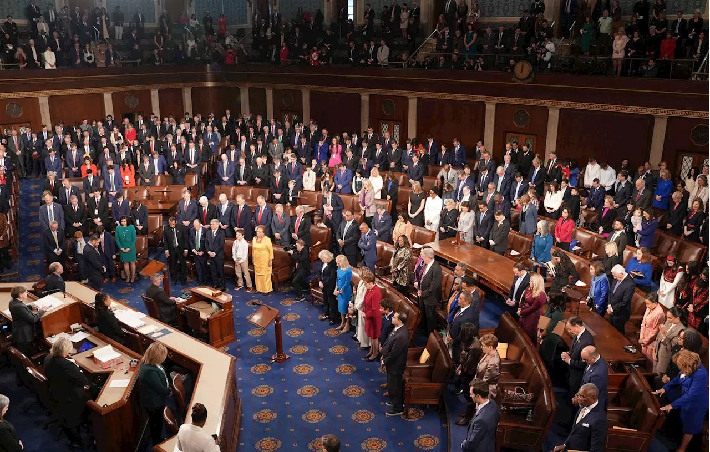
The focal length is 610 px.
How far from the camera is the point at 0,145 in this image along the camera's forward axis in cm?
1633

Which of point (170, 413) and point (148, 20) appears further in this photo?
point (148, 20)

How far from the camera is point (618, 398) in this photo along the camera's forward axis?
734 centimetres

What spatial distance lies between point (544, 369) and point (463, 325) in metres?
1.12

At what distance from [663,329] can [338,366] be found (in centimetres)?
456

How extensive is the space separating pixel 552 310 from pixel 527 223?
13.6 ft

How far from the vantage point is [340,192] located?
51.4ft

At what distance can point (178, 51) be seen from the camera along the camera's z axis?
2467 cm

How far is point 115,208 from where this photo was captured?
43.8ft

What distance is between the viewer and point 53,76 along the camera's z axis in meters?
21.0

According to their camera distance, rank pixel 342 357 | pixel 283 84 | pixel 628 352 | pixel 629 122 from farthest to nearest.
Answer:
1. pixel 283 84
2. pixel 629 122
3. pixel 342 357
4. pixel 628 352

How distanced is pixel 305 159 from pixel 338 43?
20.7 feet

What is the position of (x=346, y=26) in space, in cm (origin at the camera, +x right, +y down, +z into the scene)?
(-30, -754, 2300)

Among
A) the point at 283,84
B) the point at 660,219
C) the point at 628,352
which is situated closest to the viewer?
the point at 628,352

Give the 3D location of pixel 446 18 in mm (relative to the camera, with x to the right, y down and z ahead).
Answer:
(3087, -6996, 20438)

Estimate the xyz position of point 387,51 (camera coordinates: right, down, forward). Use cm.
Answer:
(111, -597, 2077)

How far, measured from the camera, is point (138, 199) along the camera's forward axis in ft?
47.0

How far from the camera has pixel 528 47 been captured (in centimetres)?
1794

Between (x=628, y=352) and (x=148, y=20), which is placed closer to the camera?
(x=628, y=352)

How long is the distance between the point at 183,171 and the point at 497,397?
41.0ft

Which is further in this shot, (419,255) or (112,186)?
(112,186)

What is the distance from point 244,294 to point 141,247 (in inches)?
101

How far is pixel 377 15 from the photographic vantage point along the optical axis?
931 inches
